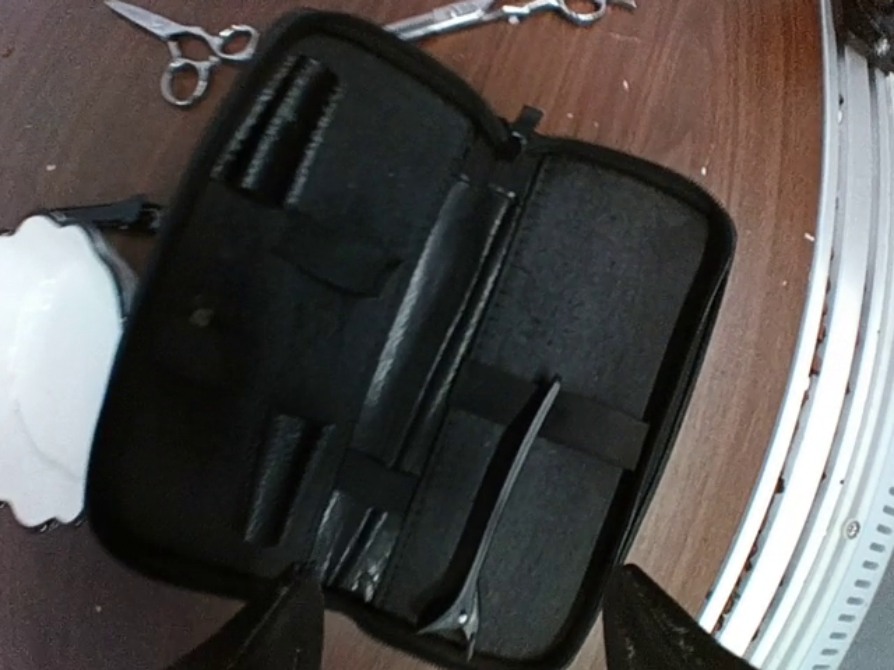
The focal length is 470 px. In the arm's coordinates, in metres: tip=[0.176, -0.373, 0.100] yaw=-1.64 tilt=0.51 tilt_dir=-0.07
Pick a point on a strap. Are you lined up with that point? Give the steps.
Strap: at (492, 394)
Going straight down, the gripper lands at: (462, 505)
Gap right in the image ≈ 0.011 m
Gap up in the image ≈ 0.043 m
Image right, in the arm's axes = (cos(yaw), sin(yaw)) = (cos(-1.64), sin(-1.64)) = (-0.069, -0.998)
Image up, in the arm's axes = (-sin(yaw), cos(yaw)) = (0.998, -0.069)
Move = gap right × image right + gap up × image up = 0.011 × (-0.069, -0.998) + 0.043 × (0.998, -0.069) = (0.042, -0.014) m
New position = tip + move = (0.176, -0.373) + (0.042, -0.014) = (0.218, -0.387) m
Distance to move = √(0.042² + (-0.014)²) = 0.044 m
Lined up (within 0.02 m)? 0.044 ≥ 0.02, so no
